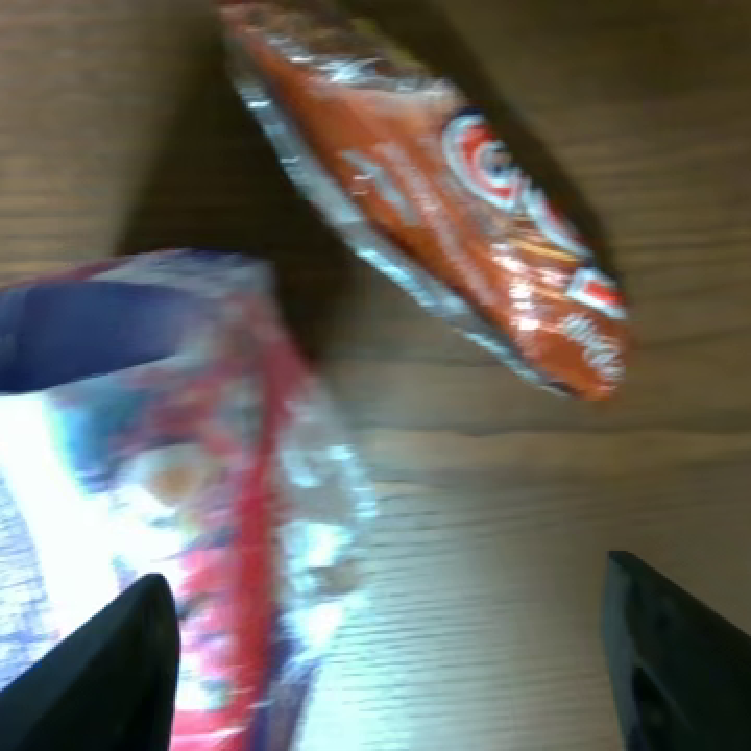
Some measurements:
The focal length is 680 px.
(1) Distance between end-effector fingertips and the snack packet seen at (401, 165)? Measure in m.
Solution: 0.141
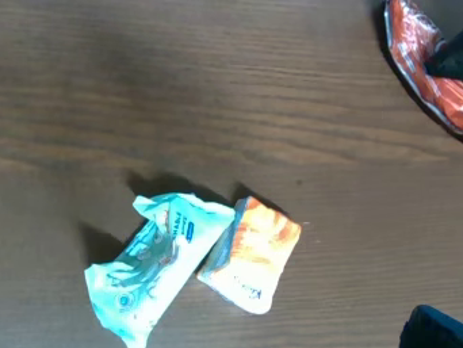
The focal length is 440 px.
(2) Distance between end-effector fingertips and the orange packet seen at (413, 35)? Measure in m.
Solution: 0.428
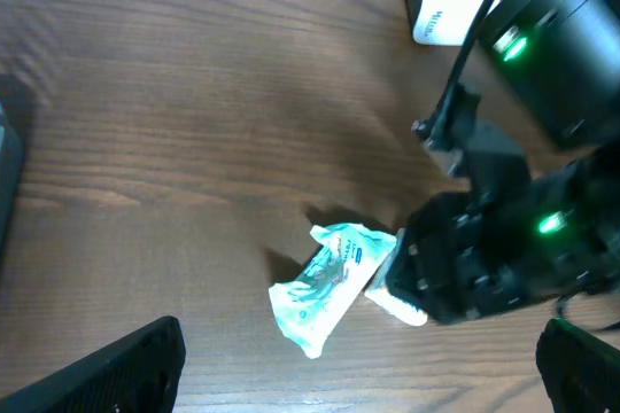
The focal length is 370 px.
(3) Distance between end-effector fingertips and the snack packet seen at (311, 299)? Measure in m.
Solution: 0.208
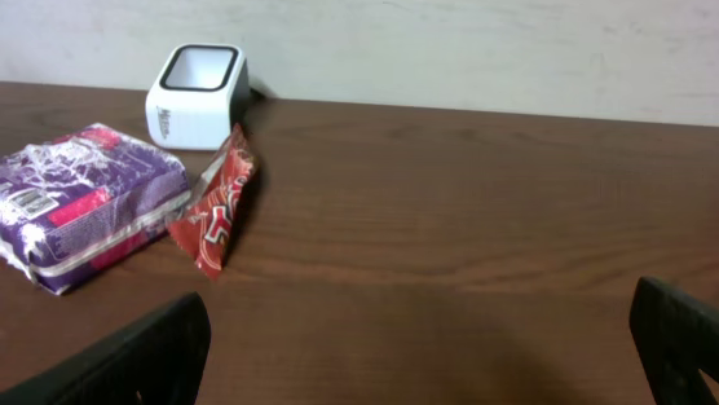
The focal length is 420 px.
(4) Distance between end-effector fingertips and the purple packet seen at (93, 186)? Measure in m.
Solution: 0.311
